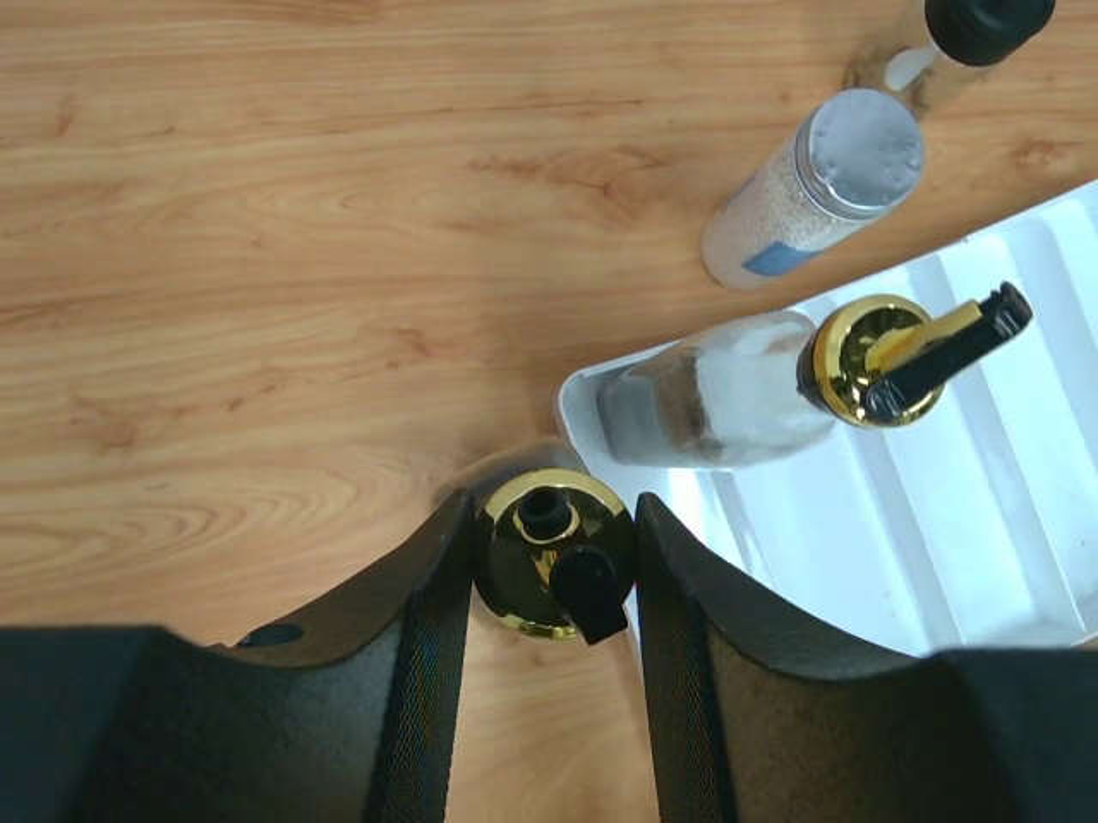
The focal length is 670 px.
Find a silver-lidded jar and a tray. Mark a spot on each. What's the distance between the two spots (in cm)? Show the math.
Silver-lidded jar: at (848, 167), depth ≈ 29.8 cm
Tray: at (947, 532), depth ≈ 44.7 cm
Offset in the image plane ≈ 23.1 cm
Depth offset = 44.7 - 29.8 = 14.9 cm
Total distance = √(offset in the image plane² + depth offset²) = √(23.1² + 14.9²) = 27.5 cm
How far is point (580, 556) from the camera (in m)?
0.126
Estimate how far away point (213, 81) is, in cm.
41.0
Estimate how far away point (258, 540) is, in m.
0.398
